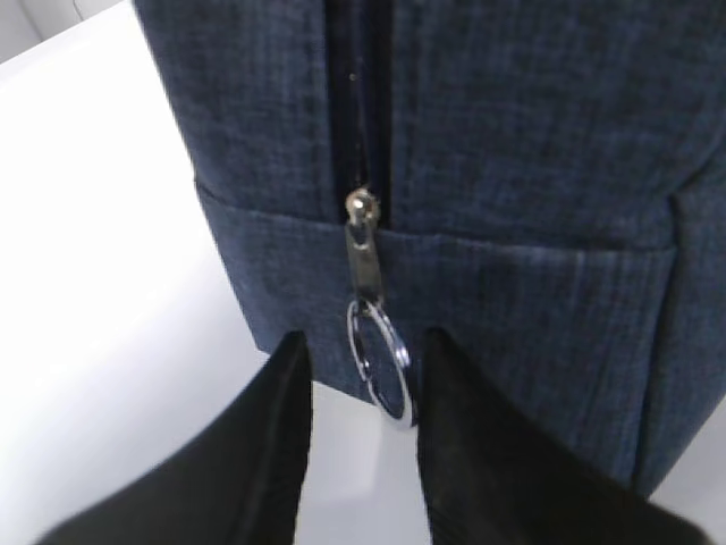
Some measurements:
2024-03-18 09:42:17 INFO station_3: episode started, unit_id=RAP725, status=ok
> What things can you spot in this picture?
Dark blue fabric item, zipper pull with a ring, gripper fingers, white surface
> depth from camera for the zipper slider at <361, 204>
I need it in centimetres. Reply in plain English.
Depth: 10.6 centimetres.
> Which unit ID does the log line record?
RAP725
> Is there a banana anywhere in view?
No
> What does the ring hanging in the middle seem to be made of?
Shiny metal
